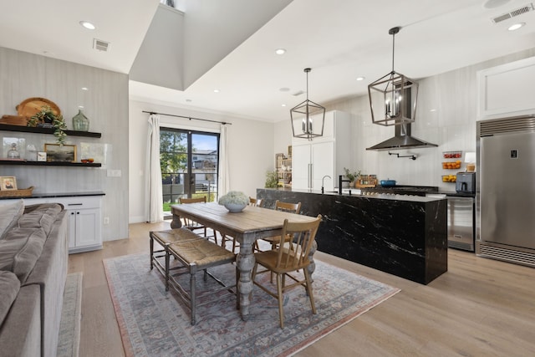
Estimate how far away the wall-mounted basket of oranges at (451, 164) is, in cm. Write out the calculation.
Opposite edges: (441, 166), (461, 164)
Real size ~ 32.5 cm
Size in the image = sqrt((461 - 441)**2 + (166 - 164)**2) = 20 px
Focal length ~ 260 px
Distance from the camera = focal length * real size / size in the image = 260 * 32.5 / 20 = 422.5 cm
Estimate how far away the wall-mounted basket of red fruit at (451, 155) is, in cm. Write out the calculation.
Opposite edges: (442, 154), (462, 154)
Real size ~ 32.7 cm
Size in the image = 462 - 442 = 20 px
Distance from the camera = focal length * real size / size in the image = 260 * 32.7 / 20 = 425.1 cm
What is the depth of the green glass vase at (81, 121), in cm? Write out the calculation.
Opposite edges: (80, 109), (80, 131)
Real size ~ 33.9 cm
Size in the image = 131 - 109 = 22 px
Distance from the camera = focal length * real size / size in the image = 260 * 33.9 / 22 = 400.6 cm
